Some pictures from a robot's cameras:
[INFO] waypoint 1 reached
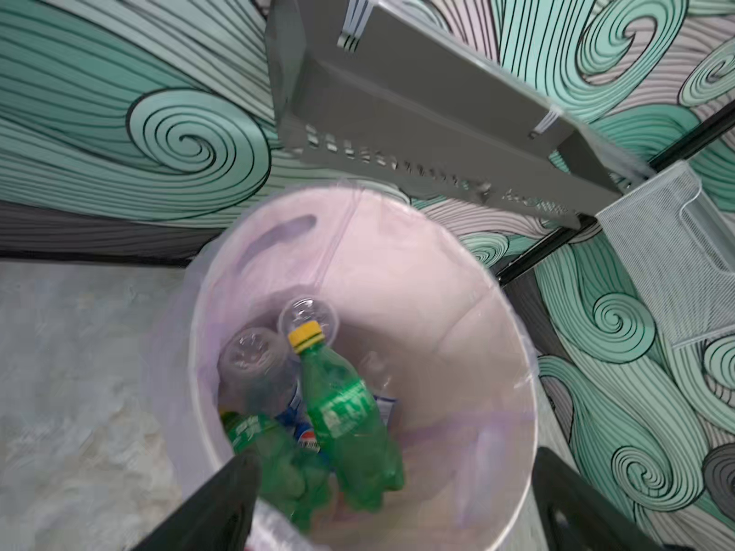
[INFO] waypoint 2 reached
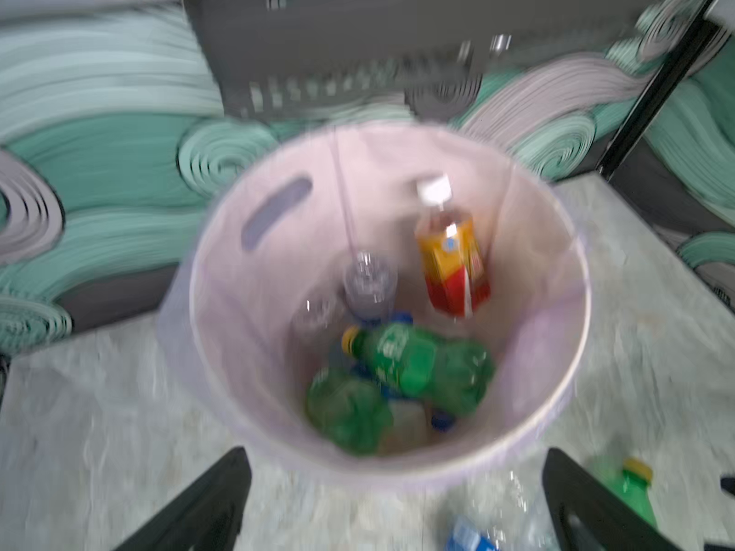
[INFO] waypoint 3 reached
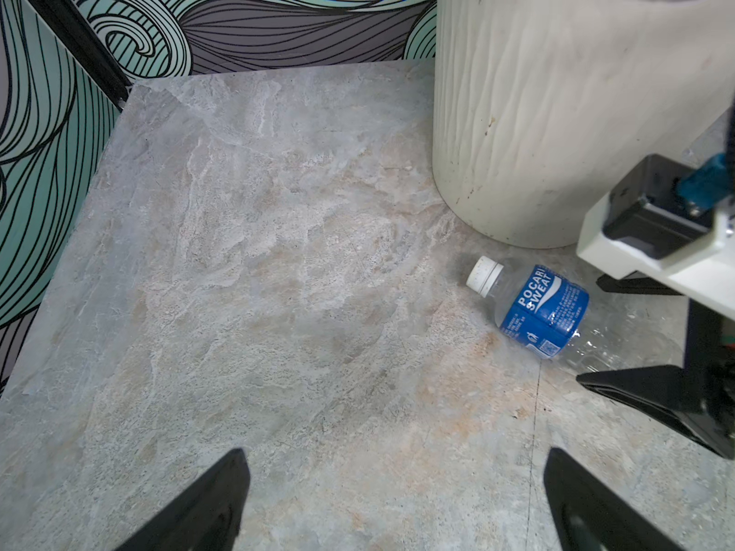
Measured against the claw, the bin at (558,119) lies right.
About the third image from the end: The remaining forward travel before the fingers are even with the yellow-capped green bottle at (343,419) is 0.140 m.
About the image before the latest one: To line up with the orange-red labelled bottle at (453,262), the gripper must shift right.
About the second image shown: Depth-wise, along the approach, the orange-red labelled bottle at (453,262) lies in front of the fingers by 0.220 m.
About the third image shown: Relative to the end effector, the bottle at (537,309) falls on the right.
